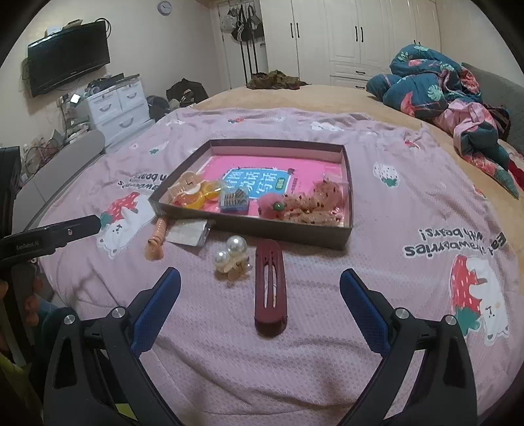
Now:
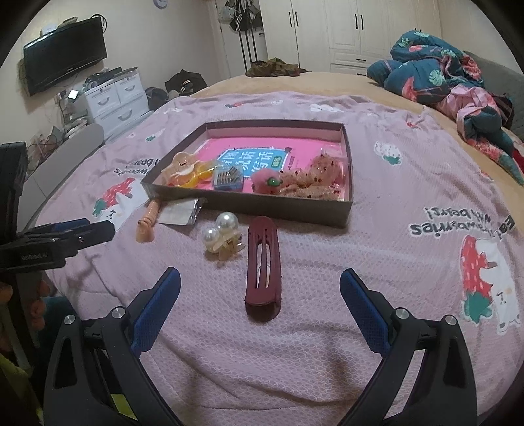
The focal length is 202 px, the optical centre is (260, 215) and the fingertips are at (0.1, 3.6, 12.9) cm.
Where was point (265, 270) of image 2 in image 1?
[272, 290]
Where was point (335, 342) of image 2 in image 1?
[335, 354]
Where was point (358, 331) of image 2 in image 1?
[356, 341]
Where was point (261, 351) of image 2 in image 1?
[270, 363]
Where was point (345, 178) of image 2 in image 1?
[345, 202]
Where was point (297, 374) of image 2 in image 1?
[302, 382]
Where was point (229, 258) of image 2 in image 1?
[238, 278]
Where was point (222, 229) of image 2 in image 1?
[232, 252]
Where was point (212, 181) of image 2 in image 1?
[218, 202]
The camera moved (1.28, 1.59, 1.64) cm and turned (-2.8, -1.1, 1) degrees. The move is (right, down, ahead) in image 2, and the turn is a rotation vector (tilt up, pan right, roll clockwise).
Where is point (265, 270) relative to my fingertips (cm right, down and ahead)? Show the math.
Match in image 1: (272, 290)
Lens distortion: small
With the camera's turn undone = (272, 290) rotated by (2.8, 1.1, -1) degrees = (277, 279)
Shift in x = 277 - 265 = 12 px
Pixels from centre = 277 - 260 = 17 px
Depth = (focal length * move right - pixels from centre * move ahead) / shift = (202 * 1.28 - 17 * 1.64) / 12 = (258.56 - 27.88) / 12 = 230.68 / 12 = 19.2 cm
Right of the camera ~ 0.5 cm
Down from the camera ~ 5.4 cm
Offset = (right, down, depth) - fingertips = (0.5, 5.4, 19.2) - (0.1, 3.6, 12.9) = (0.4, 1.8, 6.3) cm
Would closing now pinch that exact spot? no
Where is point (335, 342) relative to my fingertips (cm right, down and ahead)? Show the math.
Match in image 1: (335, 354)
Lens distortion: too large to triangulate
Depth ~ 12.7 cm
Right of the camera ~ 5.9 cm
Down from the camera ~ 10.0 cm
Offset = (right, down, depth) - fingertips = (5.9, 10.0, 12.7) - (0.1, 3.6, 12.9) = (5.8, 6.4, -0.2) cm
Would closing now pinch that exact spot? no
